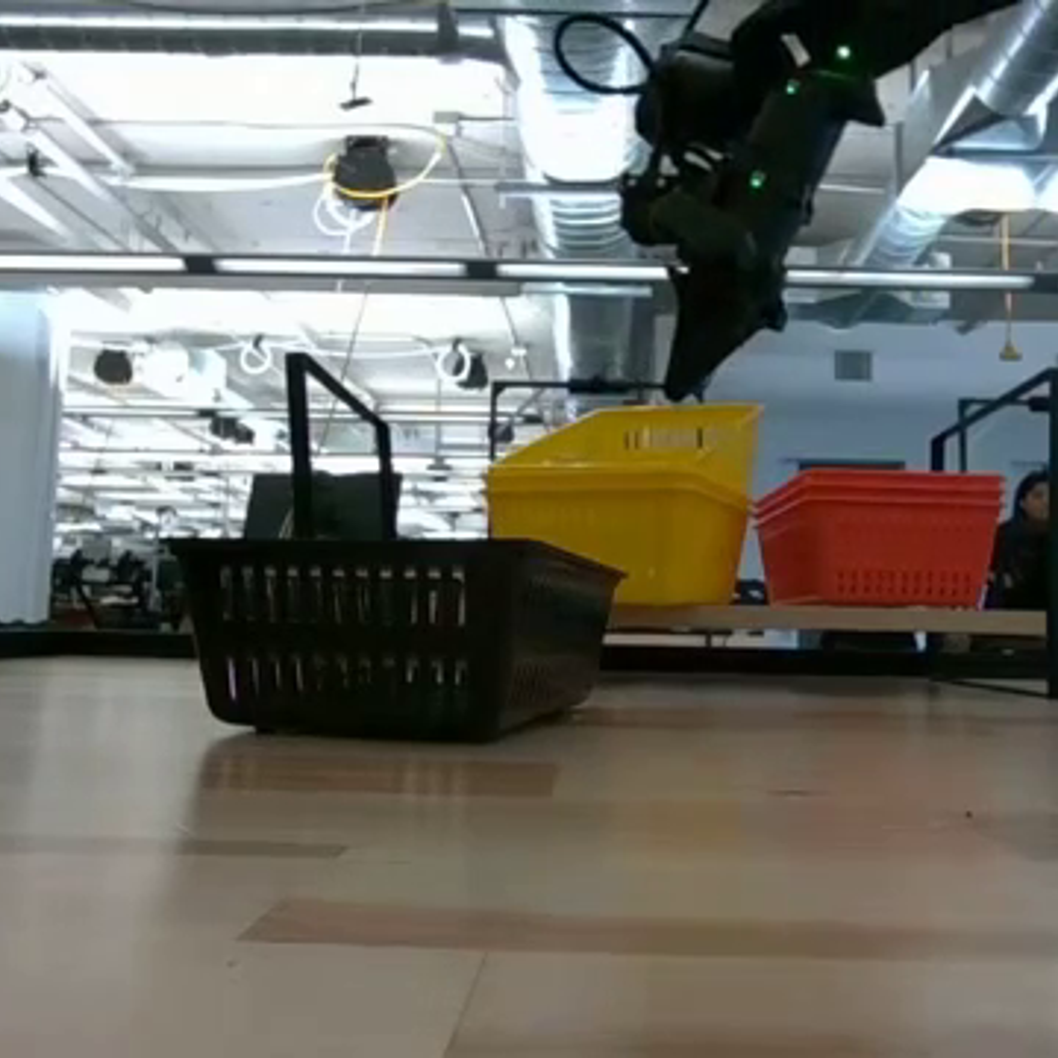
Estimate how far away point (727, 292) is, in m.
0.571
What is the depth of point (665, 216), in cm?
52.5
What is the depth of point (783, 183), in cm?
57.5
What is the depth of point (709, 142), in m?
0.616
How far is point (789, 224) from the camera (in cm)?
58.6
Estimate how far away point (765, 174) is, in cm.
57.5
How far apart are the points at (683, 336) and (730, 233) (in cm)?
9.7
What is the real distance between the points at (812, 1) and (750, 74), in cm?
5.7
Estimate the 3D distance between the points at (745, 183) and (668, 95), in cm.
9.1
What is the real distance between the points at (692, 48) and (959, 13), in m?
0.166
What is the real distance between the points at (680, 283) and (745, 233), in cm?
8.1
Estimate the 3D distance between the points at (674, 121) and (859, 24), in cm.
12.6
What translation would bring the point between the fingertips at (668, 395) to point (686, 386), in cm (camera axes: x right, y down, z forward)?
1.1, -0.5, -0.5
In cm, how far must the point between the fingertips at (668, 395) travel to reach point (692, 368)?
2.5
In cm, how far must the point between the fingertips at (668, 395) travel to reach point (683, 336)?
3.9
